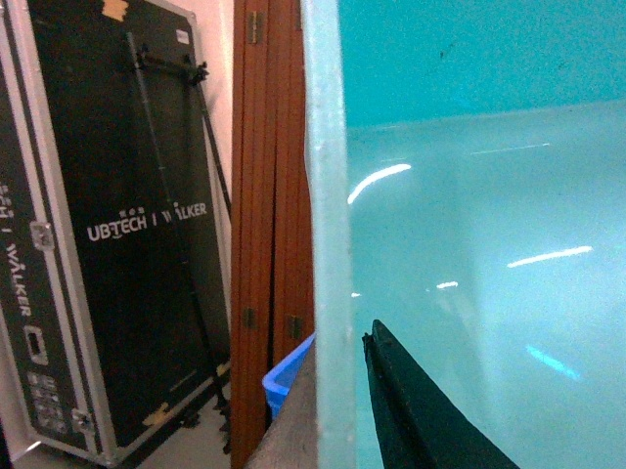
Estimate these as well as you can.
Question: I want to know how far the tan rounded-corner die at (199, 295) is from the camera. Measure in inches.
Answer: not visible

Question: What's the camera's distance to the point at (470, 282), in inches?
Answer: about 5.9 in

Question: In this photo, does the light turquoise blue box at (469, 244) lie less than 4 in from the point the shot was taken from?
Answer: nope

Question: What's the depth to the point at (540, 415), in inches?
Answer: about 5.8 in

